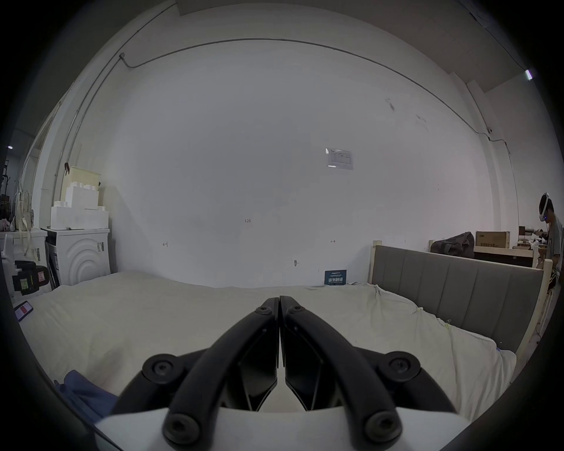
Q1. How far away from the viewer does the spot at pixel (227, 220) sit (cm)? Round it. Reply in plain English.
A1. 110 cm, roughly.

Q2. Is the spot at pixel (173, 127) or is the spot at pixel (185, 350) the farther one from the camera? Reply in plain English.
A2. Looks like the spot at pixel (173, 127).

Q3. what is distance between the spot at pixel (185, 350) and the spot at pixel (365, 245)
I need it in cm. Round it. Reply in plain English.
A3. About 129 cm apart.

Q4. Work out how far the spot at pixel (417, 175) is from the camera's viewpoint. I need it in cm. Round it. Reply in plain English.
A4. It's roughly 126 cm from the lens.

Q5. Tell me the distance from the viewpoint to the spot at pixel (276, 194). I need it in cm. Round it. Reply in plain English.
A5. Close to 114 cm.

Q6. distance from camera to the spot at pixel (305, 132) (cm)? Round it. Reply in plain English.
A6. It's about 116 cm away.

